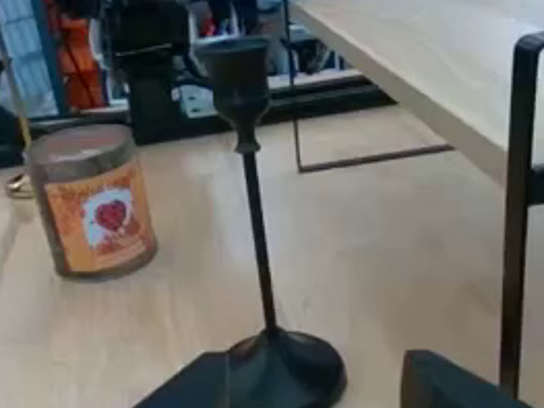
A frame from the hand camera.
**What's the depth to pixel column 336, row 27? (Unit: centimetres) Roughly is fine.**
41

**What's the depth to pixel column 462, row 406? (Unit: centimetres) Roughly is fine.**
8

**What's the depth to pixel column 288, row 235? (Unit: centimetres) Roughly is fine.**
49

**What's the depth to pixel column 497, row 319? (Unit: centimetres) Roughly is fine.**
37

